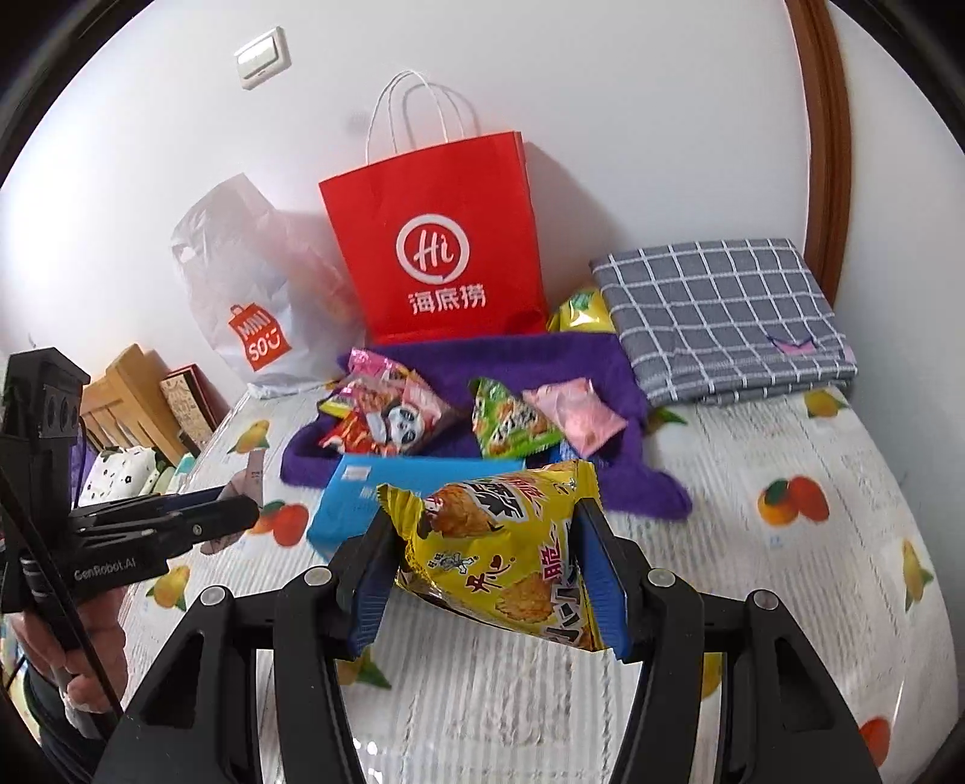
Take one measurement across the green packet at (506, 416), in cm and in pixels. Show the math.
Actual size: about 6.2 cm
Endpoints: (472, 419), (543, 414)
Size in pixels = sqrt((543 - 472)^2 + (419 - 414)^2) = 71 px
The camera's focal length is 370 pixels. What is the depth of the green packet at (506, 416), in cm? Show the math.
Depth = focal length * actual size / size in pixels = 370 * 6.2 / 71 = 32.3 cm
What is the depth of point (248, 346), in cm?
45.0
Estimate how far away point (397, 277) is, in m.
0.411
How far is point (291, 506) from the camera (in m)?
0.337
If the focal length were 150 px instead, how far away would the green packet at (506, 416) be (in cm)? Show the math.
Depth = focal length * actual size / size in pixels = 150 * 6.2 / 71 = 13.1 cm
